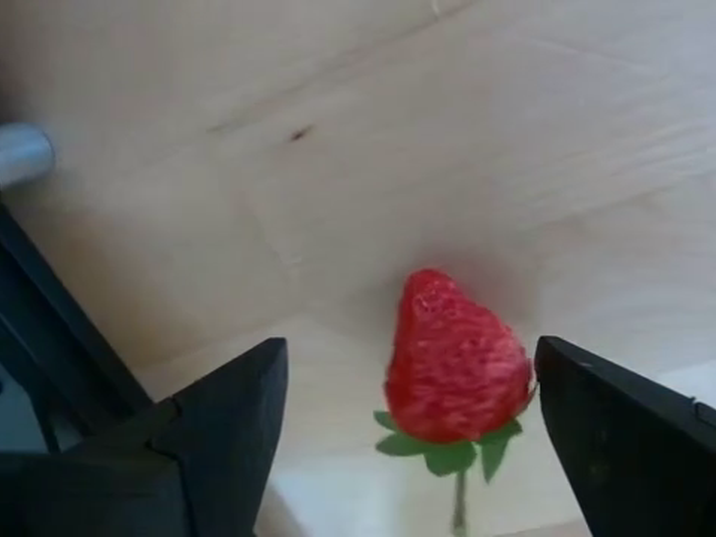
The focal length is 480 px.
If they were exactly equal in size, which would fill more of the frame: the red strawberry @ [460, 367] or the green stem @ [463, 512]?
the red strawberry
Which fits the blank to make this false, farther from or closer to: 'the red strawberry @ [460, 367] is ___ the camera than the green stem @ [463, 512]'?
farther from
